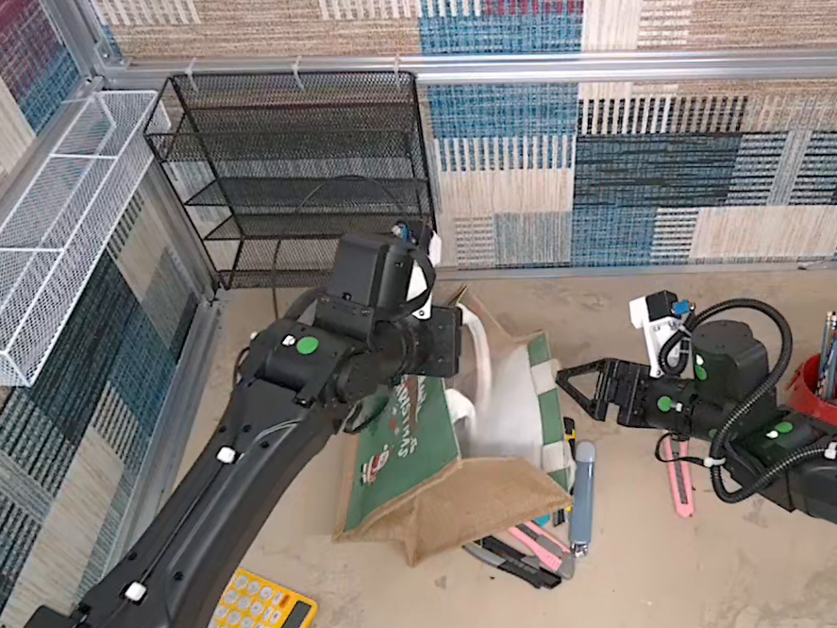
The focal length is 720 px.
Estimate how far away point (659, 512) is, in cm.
94.9
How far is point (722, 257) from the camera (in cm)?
126.4
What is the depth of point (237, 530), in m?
0.46
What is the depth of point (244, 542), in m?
0.47
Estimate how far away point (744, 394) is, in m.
0.65
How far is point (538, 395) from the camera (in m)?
0.91
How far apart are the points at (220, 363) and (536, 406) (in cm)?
54.7
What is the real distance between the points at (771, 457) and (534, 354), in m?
0.38
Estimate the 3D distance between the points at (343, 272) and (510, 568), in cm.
48.7
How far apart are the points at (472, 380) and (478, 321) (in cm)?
10.2
